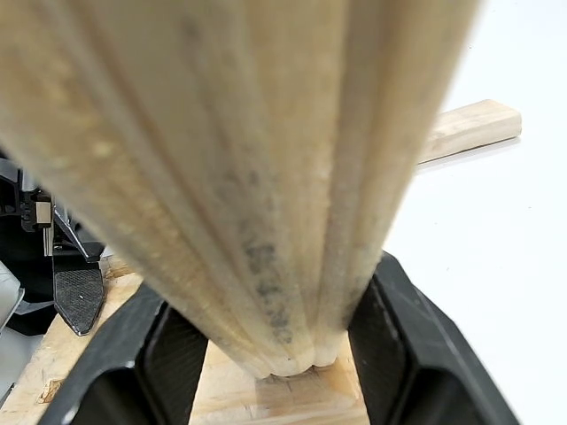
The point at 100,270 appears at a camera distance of 8.4 inches.
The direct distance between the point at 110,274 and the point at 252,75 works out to 9.0 inches.
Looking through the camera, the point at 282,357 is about 3.1 inches away.
